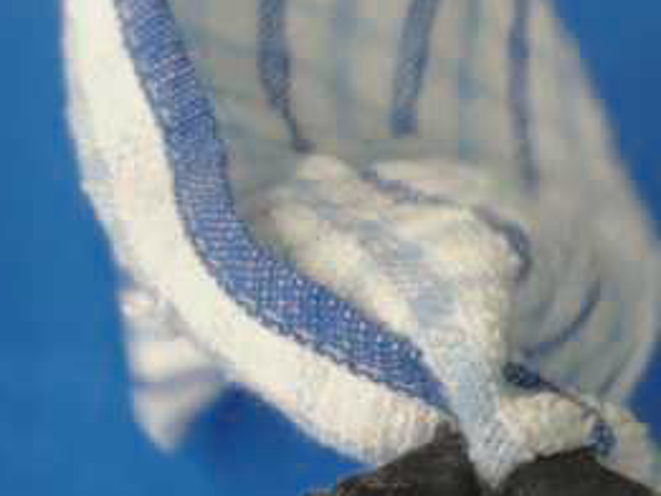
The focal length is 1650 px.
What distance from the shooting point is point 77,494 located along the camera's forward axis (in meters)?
0.419

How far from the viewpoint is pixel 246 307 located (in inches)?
5.61

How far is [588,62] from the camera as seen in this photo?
47.2 centimetres

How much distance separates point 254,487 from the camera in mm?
415

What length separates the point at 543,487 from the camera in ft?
0.416

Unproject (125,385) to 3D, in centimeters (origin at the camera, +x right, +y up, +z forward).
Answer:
(-5.3, -3.6, 43.1)

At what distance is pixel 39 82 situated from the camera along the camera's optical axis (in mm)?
476

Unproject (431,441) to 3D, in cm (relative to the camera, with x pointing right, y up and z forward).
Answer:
(0.9, -1.6, 13.9)

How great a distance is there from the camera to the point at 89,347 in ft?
1.434

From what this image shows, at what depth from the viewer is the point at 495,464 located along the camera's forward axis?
13.1 cm

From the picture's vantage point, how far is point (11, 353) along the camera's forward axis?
43.8 centimetres
